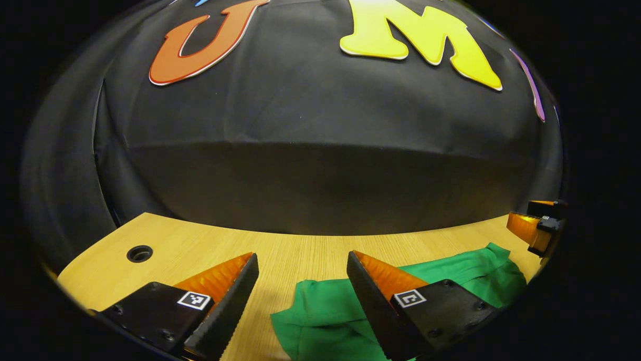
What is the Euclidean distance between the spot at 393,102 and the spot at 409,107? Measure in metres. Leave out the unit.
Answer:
0.023
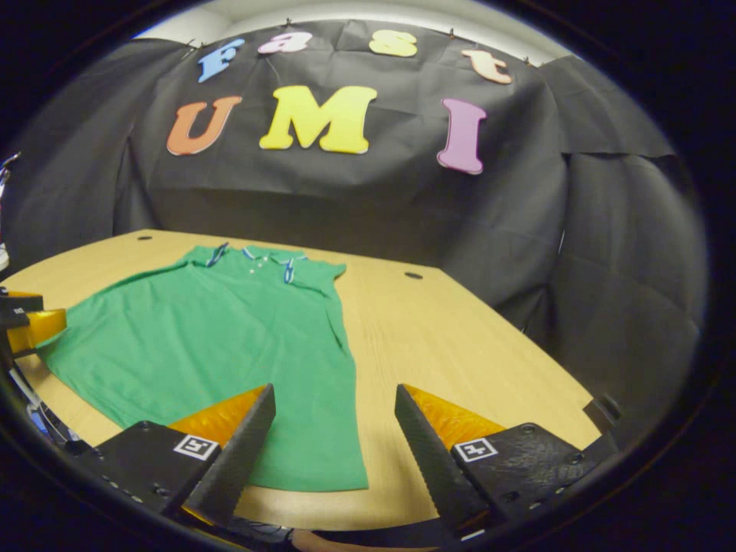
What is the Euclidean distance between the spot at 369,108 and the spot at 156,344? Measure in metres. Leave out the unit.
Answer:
0.854
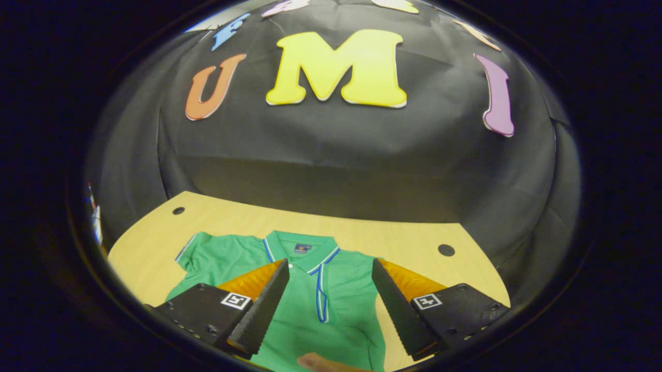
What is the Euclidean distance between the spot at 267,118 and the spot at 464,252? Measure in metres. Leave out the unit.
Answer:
0.682
